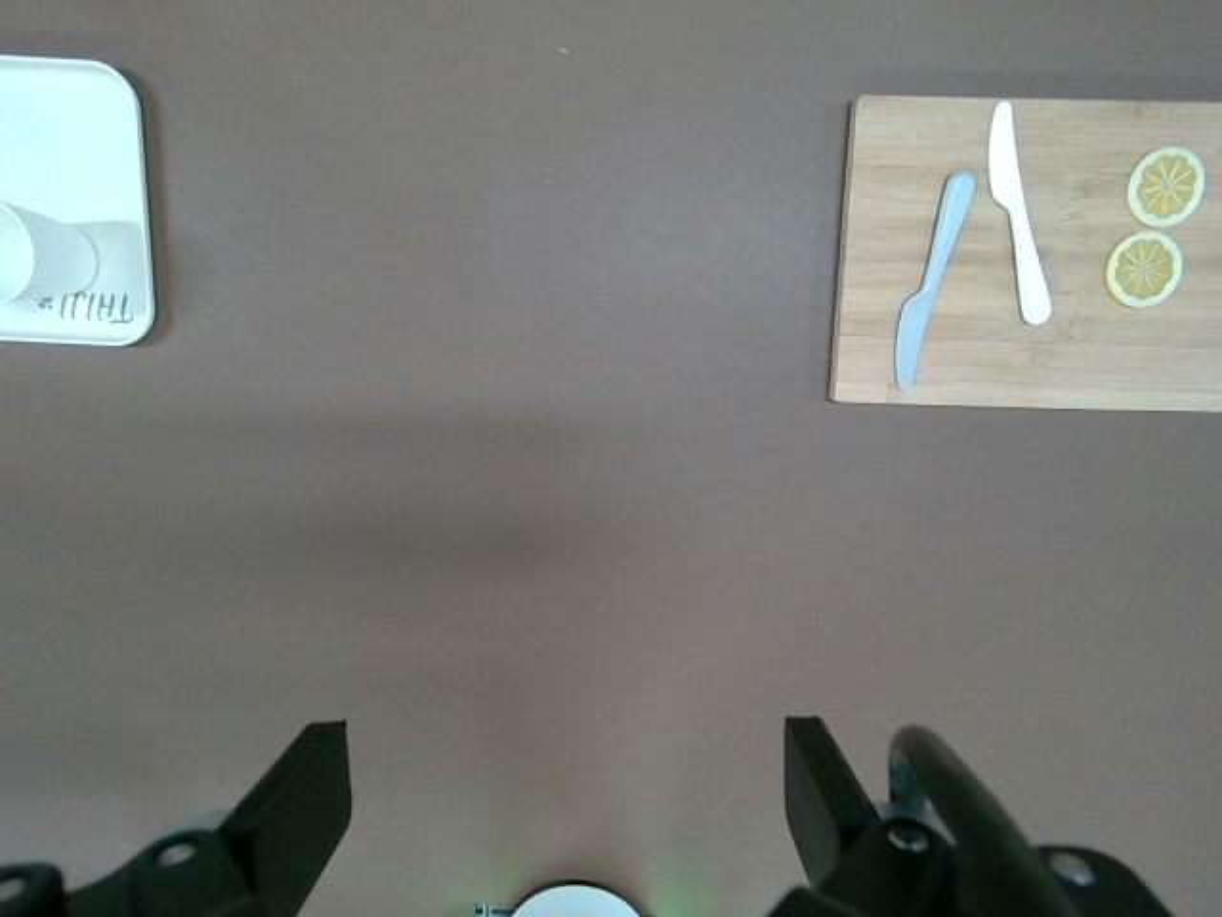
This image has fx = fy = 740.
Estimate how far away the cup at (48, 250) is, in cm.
55.3
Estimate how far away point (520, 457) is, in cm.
63.8
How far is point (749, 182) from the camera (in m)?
0.596
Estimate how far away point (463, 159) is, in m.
0.595
